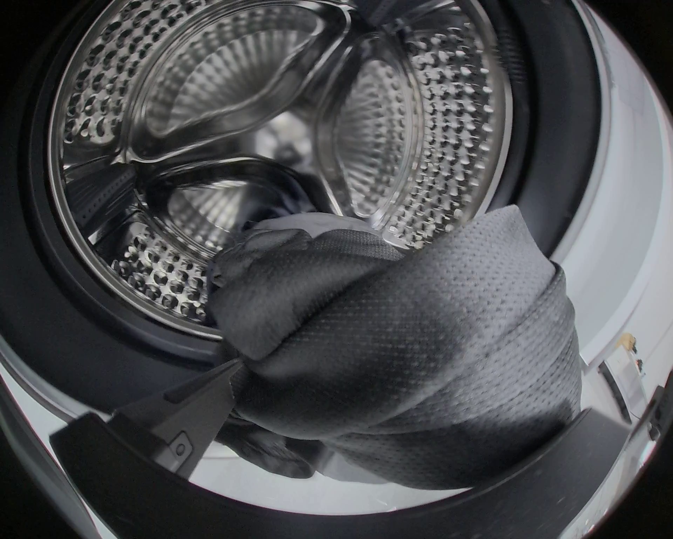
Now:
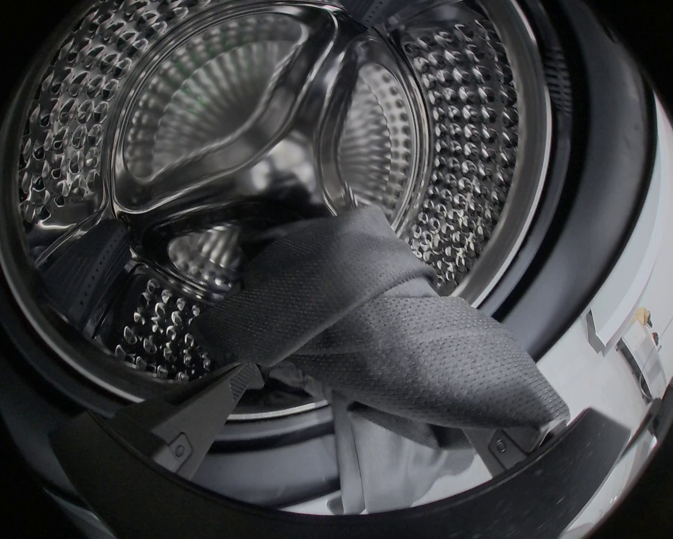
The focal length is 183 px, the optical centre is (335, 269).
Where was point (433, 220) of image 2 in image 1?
[419, 205]
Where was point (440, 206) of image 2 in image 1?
[426, 192]
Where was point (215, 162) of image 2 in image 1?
[223, 124]
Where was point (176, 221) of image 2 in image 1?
[181, 173]
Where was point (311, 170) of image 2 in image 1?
[309, 145]
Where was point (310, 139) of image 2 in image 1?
[312, 118]
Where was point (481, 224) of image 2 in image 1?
[461, 207]
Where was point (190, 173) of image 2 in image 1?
[201, 133]
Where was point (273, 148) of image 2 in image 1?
[277, 119]
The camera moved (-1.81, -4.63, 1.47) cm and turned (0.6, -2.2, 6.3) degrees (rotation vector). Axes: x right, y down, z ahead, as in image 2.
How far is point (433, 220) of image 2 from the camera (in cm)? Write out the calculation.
Match in image 1: (419, 205)
Lens distortion: too large to triangulate
Depth ≈ 28.5 cm
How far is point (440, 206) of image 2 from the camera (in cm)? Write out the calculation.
Match in image 1: (426, 192)
Lens distortion: too large to triangulate
Depth ≈ 26.9 cm
